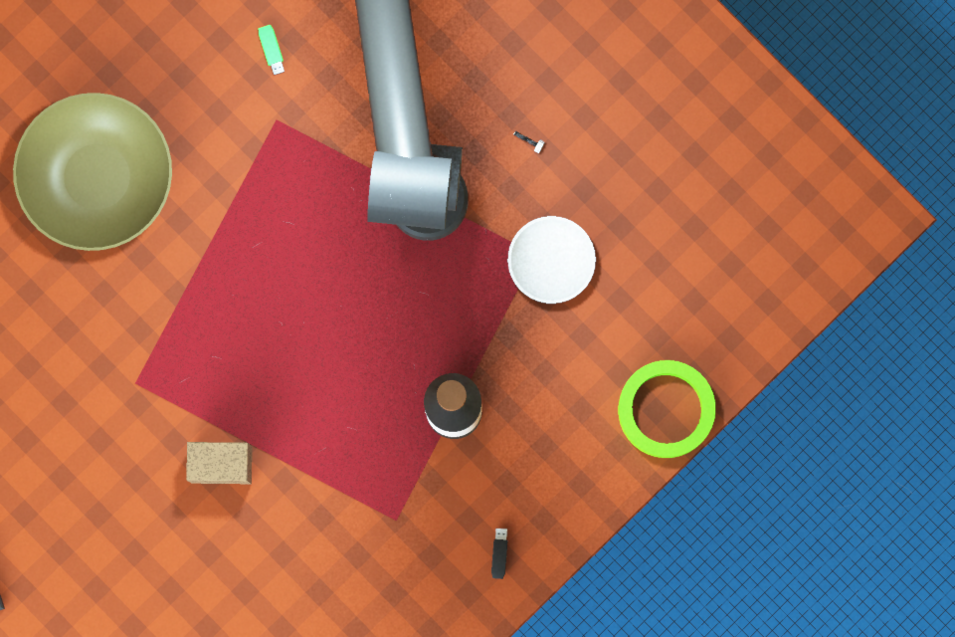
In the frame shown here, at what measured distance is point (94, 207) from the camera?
367.8 cm

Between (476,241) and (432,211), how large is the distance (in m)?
0.561

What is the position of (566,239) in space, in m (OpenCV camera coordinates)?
(0.097, -0.086, 3.669)

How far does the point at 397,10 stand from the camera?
125.85 inches

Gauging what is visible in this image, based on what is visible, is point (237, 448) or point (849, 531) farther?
point (849, 531)

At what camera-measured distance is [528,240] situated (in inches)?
144.35

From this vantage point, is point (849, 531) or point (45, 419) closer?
point (45, 419)

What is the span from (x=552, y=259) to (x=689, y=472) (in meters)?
0.787

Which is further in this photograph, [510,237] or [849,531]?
[849,531]

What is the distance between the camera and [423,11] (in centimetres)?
370.2

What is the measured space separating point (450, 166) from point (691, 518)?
1.352 meters

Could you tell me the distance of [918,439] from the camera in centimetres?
438.7

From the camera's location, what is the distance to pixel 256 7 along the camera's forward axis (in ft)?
12.150

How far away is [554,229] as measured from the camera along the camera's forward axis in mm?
3666

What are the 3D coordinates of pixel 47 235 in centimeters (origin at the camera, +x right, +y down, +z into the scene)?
(-46.2, -8.9, 363.6)

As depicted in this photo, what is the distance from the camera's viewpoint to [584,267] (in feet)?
12.010

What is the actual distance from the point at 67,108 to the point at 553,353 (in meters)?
0.589
